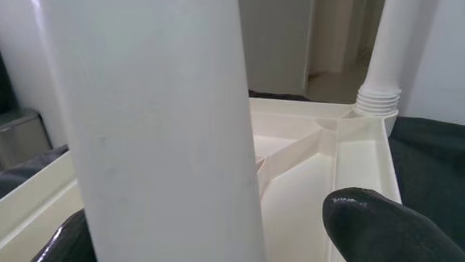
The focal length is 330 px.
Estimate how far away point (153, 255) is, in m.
0.062
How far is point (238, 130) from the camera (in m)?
0.068
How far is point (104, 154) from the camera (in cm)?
6.1
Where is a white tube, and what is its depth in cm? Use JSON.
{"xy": [146, 56], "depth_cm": 5.7}
